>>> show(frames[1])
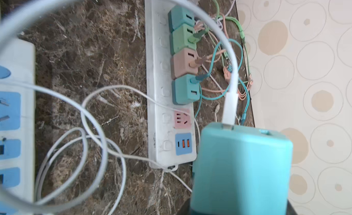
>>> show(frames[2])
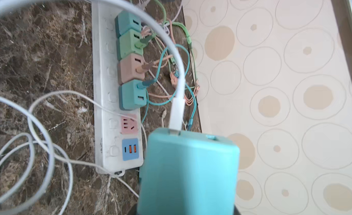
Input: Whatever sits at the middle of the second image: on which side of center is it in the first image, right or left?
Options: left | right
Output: right
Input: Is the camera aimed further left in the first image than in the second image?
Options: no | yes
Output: yes
